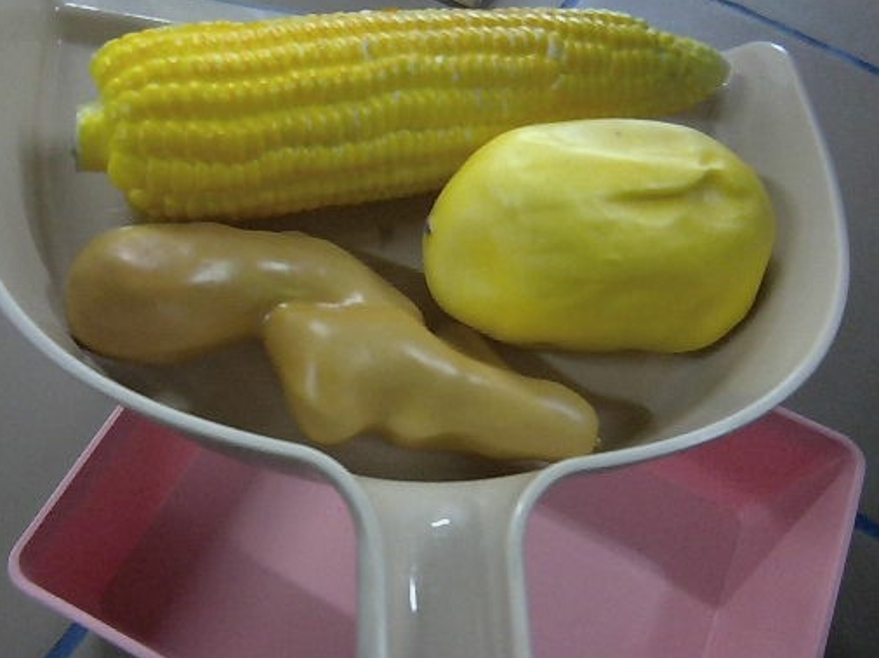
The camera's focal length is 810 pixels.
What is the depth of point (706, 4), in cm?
69.3
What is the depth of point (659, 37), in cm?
22.2
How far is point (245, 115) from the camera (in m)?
0.19
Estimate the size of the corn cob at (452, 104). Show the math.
Physical size ≈ 17.6 cm
Opposite edges: (78, 131), (717, 85)
Size in the image = √((717 − 78)² + (131 − 85)²) = 641 px
